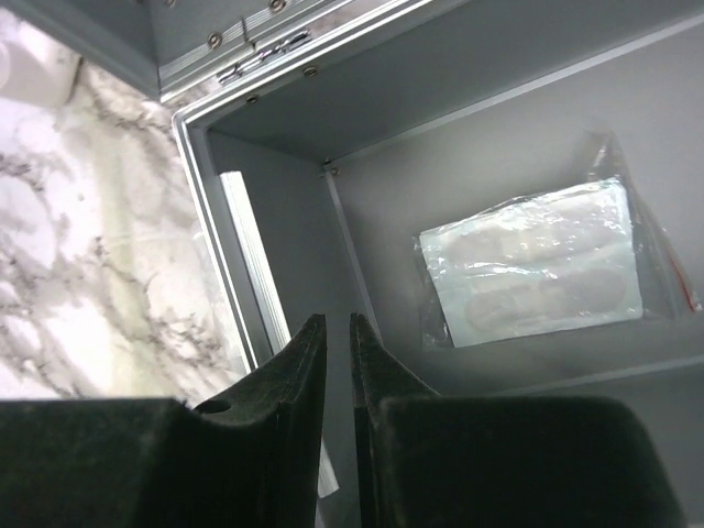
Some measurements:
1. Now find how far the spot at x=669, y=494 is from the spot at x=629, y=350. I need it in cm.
21.4
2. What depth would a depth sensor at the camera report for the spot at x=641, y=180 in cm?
20.3
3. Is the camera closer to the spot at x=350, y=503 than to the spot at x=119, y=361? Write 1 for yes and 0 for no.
1
